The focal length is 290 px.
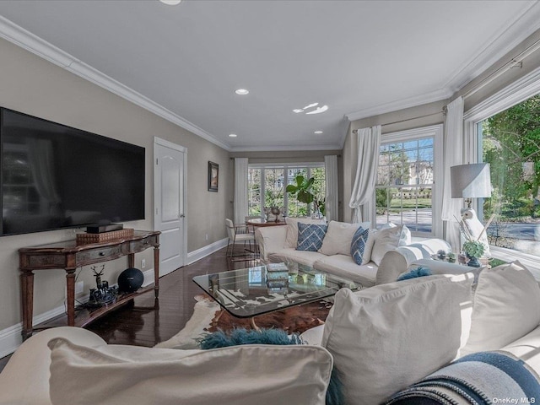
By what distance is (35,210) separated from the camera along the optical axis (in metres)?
2.42

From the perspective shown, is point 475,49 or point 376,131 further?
point 376,131

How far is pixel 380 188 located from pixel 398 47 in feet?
7.72

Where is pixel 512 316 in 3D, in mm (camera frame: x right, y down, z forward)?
(861, 406, 1019)

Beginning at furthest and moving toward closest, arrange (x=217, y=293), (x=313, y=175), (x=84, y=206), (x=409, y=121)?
(x=313, y=175) > (x=409, y=121) > (x=84, y=206) > (x=217, y=293)

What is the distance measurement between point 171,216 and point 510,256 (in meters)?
4.37

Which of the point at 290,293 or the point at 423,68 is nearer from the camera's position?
the point at 290,293

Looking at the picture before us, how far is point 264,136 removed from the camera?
6320mm

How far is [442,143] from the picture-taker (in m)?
3.75

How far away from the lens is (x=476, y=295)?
3.48 ft

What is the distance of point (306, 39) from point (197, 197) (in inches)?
155

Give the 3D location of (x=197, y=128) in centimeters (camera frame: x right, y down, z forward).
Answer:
(-138, -142, 551)

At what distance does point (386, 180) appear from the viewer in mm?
4504

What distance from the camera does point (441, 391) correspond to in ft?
1.93

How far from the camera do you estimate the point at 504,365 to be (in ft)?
2.34

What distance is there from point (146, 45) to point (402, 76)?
268 cm

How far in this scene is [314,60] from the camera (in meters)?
2.83

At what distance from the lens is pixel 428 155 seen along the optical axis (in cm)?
404

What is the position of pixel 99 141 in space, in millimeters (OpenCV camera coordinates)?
(-1838, -658, 3088)

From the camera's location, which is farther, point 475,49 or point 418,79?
point 418,79

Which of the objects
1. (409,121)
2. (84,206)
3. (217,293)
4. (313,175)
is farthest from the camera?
(313,175)

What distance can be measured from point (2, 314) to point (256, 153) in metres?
5.98

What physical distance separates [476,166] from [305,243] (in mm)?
2127
